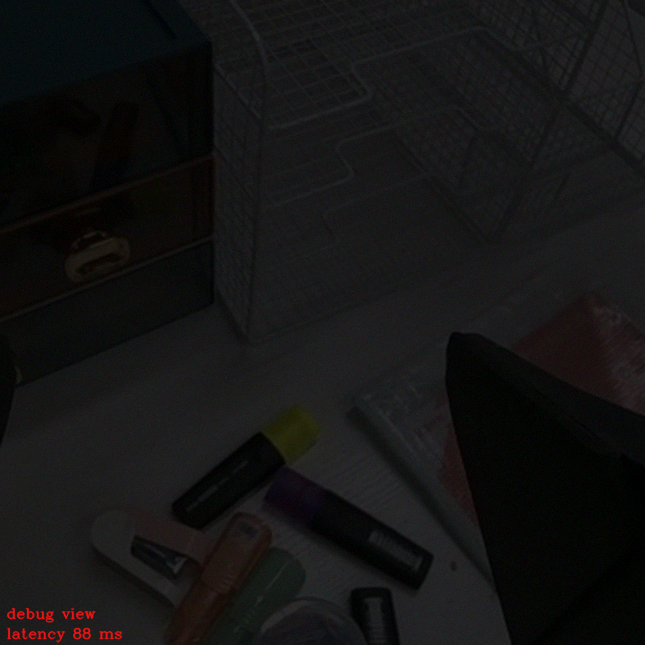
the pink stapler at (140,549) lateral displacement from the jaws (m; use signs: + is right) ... -0.058
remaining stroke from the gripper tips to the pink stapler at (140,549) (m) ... 0.056
